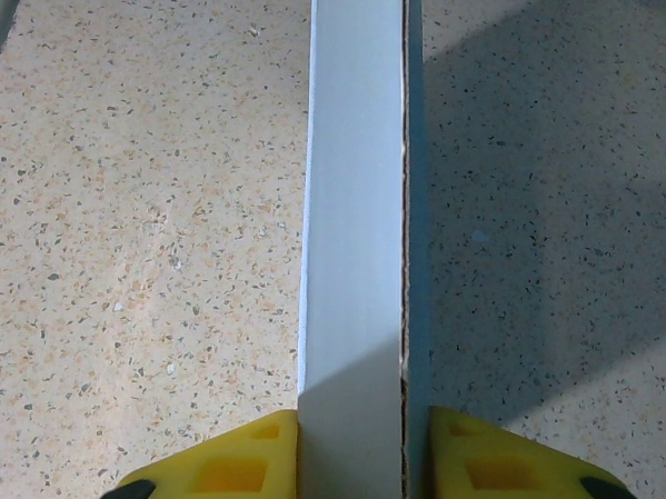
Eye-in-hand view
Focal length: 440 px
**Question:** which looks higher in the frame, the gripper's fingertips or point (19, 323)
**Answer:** Point (19, 323).

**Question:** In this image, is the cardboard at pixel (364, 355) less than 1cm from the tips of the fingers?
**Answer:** No.

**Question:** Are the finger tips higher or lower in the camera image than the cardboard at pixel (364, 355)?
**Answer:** Lower.

